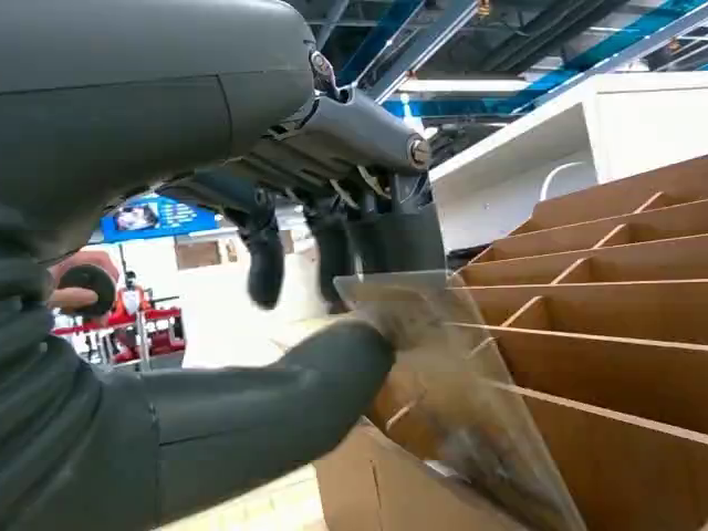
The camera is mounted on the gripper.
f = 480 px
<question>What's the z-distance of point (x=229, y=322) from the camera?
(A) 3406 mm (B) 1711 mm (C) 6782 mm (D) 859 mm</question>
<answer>B</answer>
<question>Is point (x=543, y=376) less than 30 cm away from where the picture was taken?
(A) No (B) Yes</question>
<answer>B</answer>
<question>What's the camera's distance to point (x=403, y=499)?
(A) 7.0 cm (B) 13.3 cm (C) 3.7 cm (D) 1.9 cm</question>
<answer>B</answer>
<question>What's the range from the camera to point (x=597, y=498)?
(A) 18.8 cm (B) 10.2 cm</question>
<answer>B</answer>
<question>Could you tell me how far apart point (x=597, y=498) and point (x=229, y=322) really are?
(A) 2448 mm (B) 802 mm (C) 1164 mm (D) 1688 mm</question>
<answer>D</answer>
